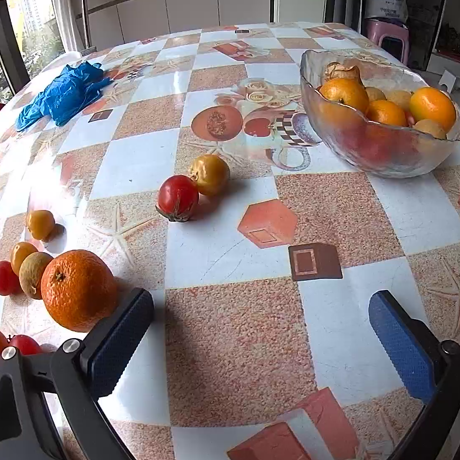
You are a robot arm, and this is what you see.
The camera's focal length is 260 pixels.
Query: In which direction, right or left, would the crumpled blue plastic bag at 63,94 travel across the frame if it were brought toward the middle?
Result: right
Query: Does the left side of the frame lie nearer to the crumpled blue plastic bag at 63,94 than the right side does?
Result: yes
